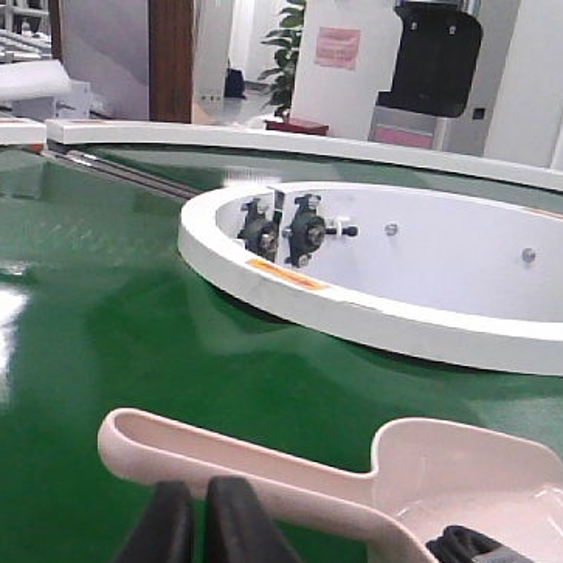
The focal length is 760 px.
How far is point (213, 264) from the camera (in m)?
0.727
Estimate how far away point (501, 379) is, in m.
0.611
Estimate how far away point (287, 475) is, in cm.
31.4
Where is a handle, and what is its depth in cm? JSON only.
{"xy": [146, 449], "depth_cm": 28.0}
